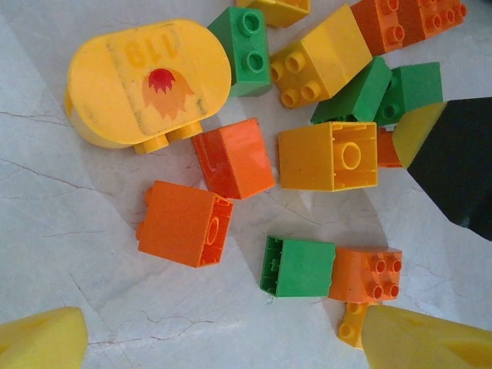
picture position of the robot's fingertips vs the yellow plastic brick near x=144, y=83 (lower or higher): Lower
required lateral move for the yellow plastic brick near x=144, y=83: Left
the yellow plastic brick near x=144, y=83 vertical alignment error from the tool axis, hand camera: Up by 2.3 inches
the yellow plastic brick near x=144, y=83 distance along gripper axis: 2.2 inches
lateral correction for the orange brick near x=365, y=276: Right
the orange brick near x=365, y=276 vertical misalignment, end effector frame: Down by 2.2 inches
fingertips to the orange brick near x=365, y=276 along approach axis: 3.5 inches
